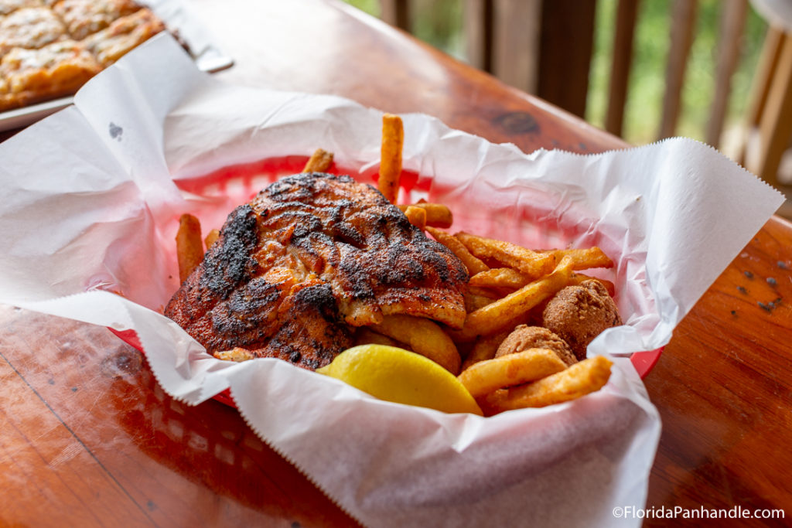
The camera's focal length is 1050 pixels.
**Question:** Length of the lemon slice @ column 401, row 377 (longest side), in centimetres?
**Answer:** 6.2

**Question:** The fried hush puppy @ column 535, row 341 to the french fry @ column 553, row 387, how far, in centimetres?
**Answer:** 4.1

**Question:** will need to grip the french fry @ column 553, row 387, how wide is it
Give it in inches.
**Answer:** 0.4

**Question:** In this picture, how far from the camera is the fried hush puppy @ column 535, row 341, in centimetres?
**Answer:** 44.9

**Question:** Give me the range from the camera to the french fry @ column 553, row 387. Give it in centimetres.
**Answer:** 41.2

